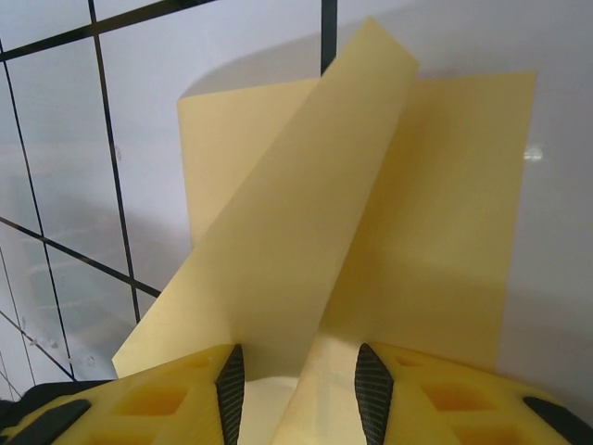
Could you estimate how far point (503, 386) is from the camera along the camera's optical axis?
67mm

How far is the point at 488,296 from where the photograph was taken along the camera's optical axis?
0.071 metres

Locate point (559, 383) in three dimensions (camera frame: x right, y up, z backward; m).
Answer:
(0.048, -0.029, -0.067)

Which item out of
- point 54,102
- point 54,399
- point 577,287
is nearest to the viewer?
point 577,287

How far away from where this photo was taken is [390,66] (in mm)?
70

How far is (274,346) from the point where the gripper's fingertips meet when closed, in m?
0.013

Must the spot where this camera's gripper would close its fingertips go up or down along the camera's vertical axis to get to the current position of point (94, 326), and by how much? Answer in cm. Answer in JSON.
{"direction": "down", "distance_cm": 2.1}

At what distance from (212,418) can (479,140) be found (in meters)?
0.072

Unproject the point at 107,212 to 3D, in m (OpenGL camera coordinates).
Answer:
(-0.082, 0.006, -0.158)

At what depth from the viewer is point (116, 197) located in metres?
0.151

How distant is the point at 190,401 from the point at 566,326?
6.8 centimetres

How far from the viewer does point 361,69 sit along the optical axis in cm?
7.3

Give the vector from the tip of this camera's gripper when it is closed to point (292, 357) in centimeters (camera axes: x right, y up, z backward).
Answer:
(-0.3, -0.1, -0.7)

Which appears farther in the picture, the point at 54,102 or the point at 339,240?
the point at 54,102

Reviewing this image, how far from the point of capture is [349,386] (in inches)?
3.84

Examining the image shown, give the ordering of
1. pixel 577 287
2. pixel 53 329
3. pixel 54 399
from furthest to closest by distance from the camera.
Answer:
pixel 53 329 > pixel 54 399 > pixel 577 287

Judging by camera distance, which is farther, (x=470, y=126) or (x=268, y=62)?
(x=268, y=62)

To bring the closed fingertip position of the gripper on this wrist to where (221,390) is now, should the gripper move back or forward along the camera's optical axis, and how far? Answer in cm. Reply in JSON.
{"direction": "back", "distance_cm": 1.7}

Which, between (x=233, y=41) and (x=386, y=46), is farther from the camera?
(x=233, y=41)

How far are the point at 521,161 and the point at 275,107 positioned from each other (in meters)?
0.055

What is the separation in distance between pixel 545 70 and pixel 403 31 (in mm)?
25

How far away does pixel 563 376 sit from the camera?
0.066 meters

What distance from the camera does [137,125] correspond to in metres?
0.129

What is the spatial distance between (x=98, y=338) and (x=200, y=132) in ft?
0.499

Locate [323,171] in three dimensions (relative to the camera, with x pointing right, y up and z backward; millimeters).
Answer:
(6, 12, -84)

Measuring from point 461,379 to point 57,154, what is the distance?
0.192m

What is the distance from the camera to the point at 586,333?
0.062m
